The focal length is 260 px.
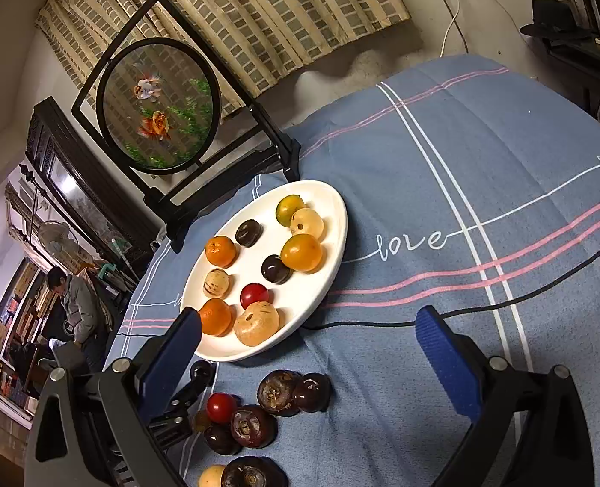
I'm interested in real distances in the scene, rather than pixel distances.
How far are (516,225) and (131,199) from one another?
1.863 m

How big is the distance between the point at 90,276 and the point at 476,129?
230.7cm

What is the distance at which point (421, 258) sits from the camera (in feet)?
0.626

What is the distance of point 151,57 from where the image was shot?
0.332 meters

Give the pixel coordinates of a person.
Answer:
(76, 302)

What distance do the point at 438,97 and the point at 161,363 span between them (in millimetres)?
440

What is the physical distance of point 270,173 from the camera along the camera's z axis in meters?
0.506

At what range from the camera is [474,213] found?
0.605ft

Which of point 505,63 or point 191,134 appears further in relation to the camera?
point 505,63

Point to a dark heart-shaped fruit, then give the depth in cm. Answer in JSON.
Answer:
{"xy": [200, 369], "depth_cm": 24.7}

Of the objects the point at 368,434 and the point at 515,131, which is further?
the point at 515,131

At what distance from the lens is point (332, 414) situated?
0.537ft

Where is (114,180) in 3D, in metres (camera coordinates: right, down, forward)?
(-1.206, -0.393, 1.363)

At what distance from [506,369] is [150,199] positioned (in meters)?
0.668

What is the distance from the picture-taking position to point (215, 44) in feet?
2.347

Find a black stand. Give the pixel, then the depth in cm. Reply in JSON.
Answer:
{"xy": [159, 100], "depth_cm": 39.9}

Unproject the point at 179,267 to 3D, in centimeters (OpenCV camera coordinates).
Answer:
(-24.7, 4.9, 50.0)

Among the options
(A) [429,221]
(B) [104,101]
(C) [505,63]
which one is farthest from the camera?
(C) [505,63]

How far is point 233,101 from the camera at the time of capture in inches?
34.01

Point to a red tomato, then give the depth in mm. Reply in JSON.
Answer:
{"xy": [221, 407], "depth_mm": 202}

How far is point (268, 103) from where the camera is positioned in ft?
3.289

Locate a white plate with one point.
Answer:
(335, 229)
